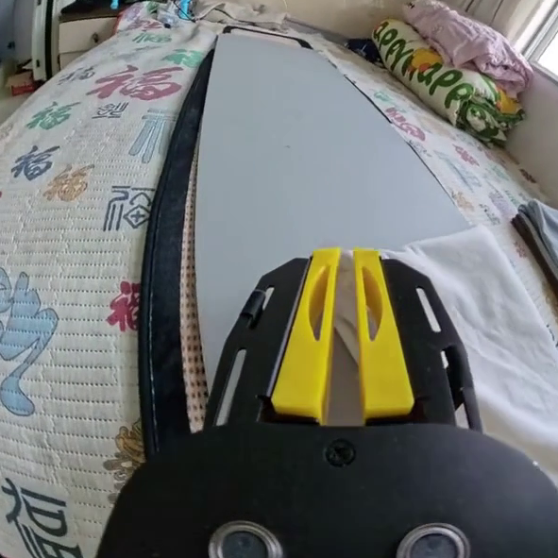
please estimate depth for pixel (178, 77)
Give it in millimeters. About 619mm.
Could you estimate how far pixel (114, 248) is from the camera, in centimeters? About 31.5cm.
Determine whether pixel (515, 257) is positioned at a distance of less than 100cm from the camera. Yes.
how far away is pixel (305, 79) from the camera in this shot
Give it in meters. About 0.765m.
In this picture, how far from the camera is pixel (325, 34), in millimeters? About 1663mm.
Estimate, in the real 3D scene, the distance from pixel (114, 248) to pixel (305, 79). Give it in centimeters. About 84.2cm.
